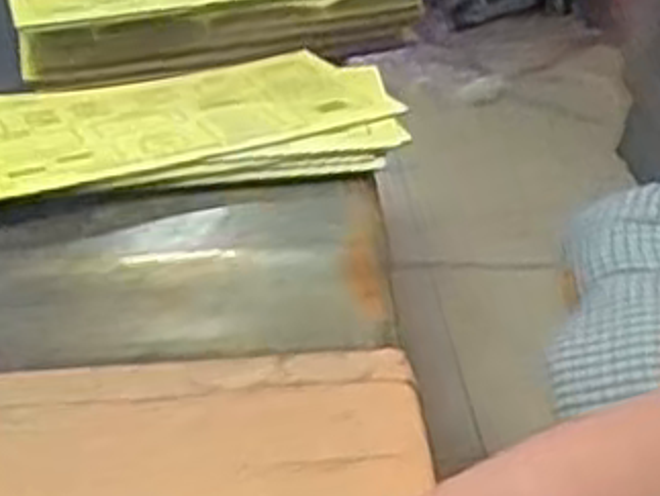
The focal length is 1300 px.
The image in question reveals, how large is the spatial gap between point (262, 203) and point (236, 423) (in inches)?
9.63

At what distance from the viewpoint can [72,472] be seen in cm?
56.2

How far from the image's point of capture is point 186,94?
95.3 centimetres

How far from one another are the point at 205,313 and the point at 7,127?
27.0 centimetres

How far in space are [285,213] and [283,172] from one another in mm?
49

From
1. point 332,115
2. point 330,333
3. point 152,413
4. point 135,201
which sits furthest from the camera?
point 332,115

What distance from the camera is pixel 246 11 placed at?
101.2 centimetres

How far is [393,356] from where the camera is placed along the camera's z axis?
0.64 m

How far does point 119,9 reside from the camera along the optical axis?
977 millimetres

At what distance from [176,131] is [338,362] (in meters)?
0.29

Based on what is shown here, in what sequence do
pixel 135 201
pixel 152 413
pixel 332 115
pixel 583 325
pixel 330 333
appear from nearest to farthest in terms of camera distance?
pixel 152 413 < pixel 330 333 < pixel 135 201 < pixel 332 115 < pixel 583 325

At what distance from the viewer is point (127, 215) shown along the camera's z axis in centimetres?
79.9

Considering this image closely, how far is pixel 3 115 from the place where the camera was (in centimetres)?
90.8

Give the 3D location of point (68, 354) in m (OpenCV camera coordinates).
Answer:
(-0.134, 0.054, 0.659)

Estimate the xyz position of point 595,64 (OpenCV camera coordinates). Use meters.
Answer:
(0.544, -0.377, 2.724)

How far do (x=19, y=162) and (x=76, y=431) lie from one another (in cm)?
28.9

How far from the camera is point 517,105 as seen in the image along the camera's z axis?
263.6 centimetres

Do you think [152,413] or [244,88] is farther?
[244,88]

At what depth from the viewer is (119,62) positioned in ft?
3.23

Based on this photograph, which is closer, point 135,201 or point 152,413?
point 152,413

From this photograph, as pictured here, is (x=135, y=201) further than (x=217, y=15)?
No

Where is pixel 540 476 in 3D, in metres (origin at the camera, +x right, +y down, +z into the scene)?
(0.058, 0.063, 0.359)

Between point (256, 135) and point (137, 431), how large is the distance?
33.0cm
